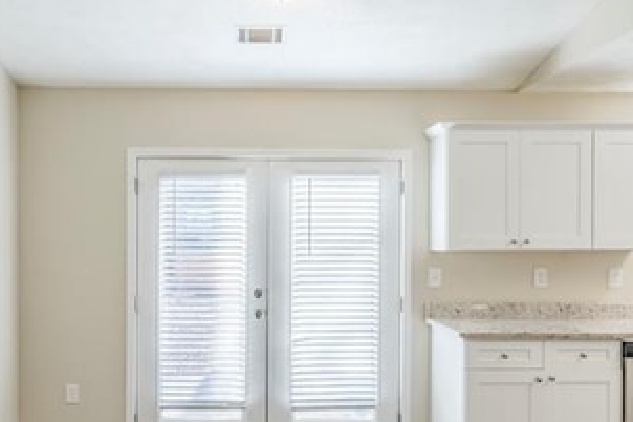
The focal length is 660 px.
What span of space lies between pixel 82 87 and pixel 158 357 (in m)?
1.87

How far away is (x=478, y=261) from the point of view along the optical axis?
4.54 m

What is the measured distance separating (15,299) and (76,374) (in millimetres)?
640

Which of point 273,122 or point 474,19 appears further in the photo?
point 273,122

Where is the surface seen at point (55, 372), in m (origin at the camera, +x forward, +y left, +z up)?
(4.22, 1.74, -1.08)

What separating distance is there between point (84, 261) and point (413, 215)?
87.4 inches

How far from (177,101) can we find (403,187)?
1.62 m

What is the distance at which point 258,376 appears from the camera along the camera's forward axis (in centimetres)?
433

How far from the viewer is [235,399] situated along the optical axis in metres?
4.30

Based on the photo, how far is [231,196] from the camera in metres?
4.35

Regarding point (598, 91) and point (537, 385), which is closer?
point (537, 385)

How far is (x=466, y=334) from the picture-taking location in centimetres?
385

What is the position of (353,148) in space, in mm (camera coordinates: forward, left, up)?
(4488, -229, 416)

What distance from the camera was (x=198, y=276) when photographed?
169 inches

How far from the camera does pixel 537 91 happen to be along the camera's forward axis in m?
4.55

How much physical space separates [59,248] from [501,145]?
292 cm

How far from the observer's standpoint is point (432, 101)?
4.59 metres

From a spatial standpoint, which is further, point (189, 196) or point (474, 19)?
point (189, 196)

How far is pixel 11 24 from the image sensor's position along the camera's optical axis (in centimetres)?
349

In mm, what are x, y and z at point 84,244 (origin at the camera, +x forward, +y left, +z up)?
(4277, 1553, -224)

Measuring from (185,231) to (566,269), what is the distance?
2554mm
